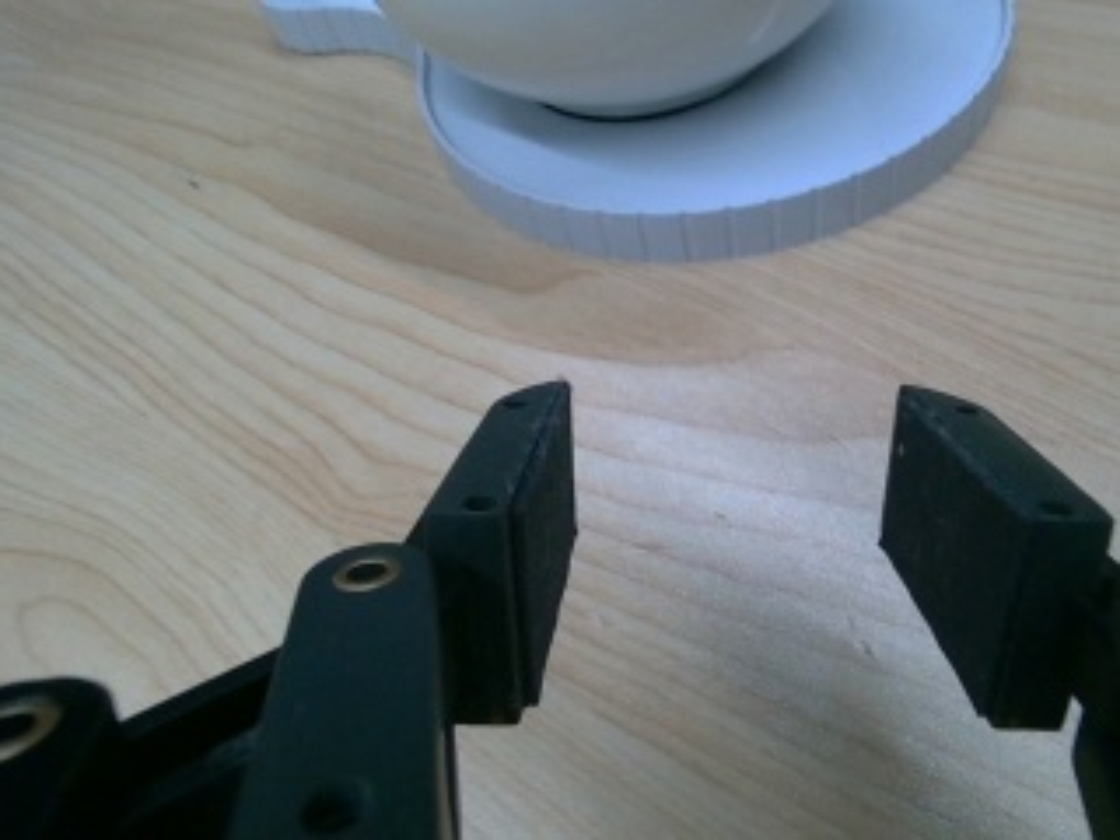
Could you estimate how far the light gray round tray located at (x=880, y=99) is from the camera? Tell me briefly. The light gray round tray located at (x=880, y=99) appears at a camera distance of 187 millimeters.
